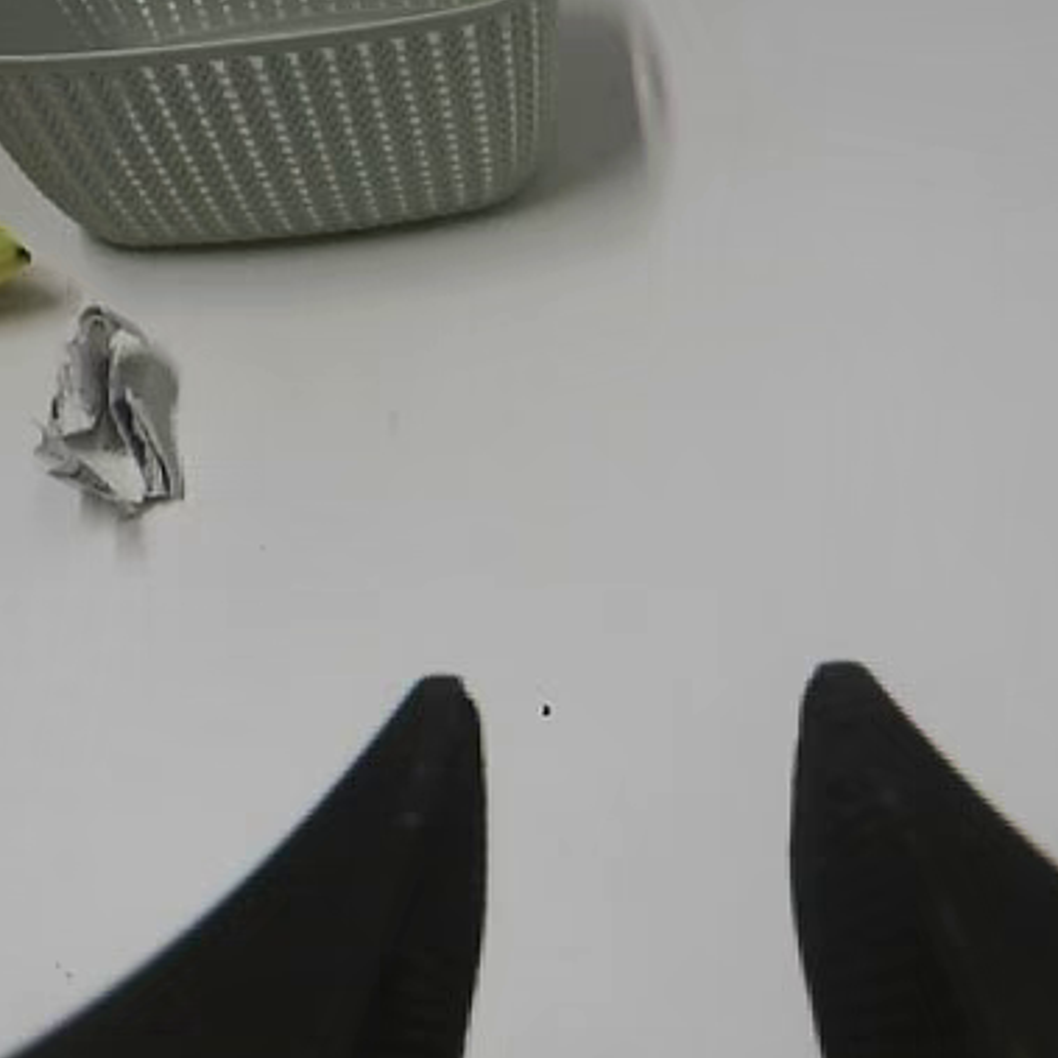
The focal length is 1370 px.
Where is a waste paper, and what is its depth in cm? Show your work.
Position in the image: (110, 408)
Endpoints: (51, 394), (175, 427)
Size in the image = sqrt((175 - 51)^2 + (427 - 394)^2) = 128 px
Actual size: about 4.1 cm
Distance from the camera = focal length * actual size / size in the image = 1370 * 4.1 / 128 = 43.9 cm
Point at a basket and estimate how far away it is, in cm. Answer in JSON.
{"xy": [258, 43], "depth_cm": 41.5}
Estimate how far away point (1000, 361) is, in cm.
43.6
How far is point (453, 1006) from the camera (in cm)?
10.7
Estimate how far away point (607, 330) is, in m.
0.455
